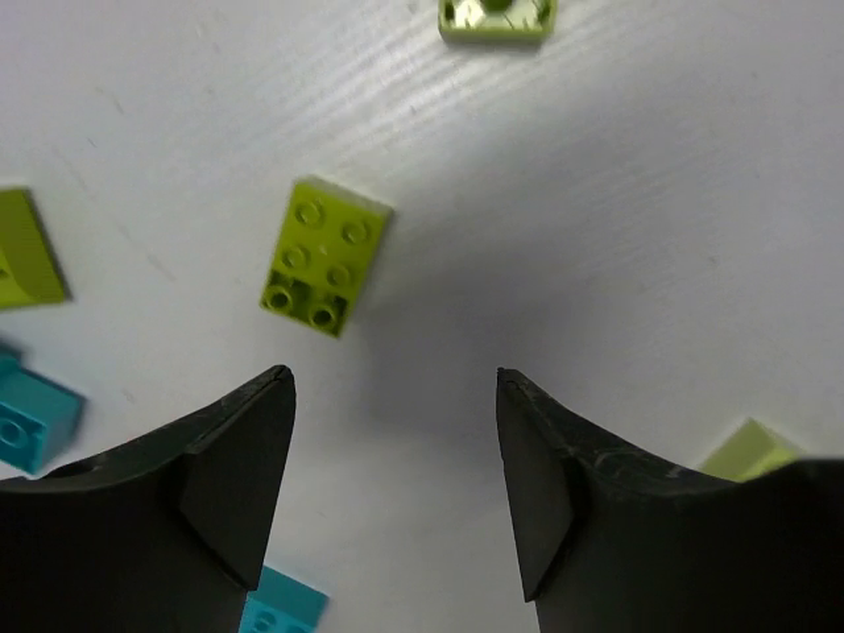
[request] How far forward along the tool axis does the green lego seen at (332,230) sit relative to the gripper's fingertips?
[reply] 4.9 cm
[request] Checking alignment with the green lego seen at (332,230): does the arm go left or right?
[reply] left
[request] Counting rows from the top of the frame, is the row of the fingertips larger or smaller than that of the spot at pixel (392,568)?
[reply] smaller
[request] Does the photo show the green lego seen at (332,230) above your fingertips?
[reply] yes
